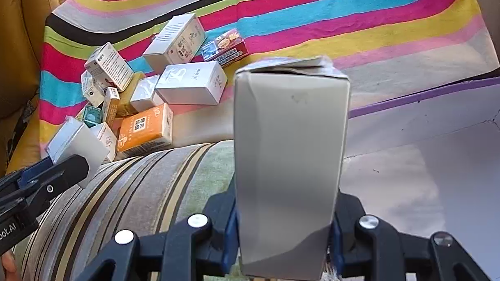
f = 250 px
Query: To pick up the tall grey-white carton at pixel (289,164), how wide is it across? (in centimetres) Reply in plain English.
Result: It measures about 3.5 centimetres.
